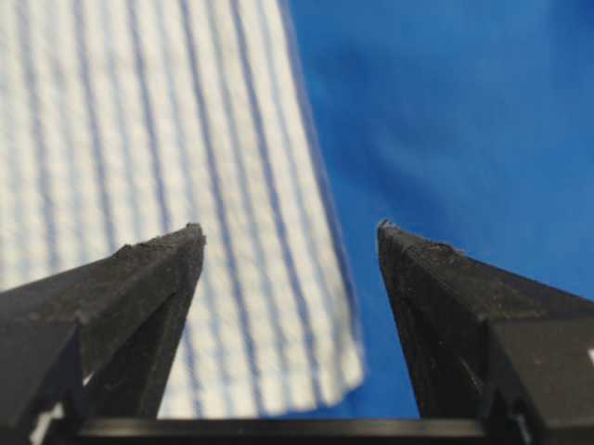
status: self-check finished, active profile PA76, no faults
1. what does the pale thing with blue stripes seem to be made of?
it looks like it's made of soft woven fabric.
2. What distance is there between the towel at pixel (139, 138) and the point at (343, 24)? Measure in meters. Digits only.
0.126
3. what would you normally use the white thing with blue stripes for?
probably drying or wiping things
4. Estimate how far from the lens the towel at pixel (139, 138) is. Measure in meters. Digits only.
0.291
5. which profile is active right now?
PA76
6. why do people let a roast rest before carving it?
resting helps the meat hold on to its juices when it's cut.
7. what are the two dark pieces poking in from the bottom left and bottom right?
the gripper's fingers
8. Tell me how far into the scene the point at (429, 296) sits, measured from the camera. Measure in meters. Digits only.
0.110
